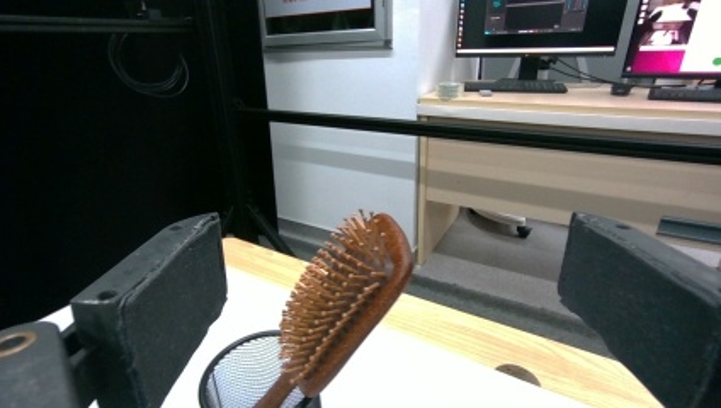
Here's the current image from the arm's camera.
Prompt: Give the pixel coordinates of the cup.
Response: (242, 374)

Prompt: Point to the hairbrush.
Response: (349, 293)

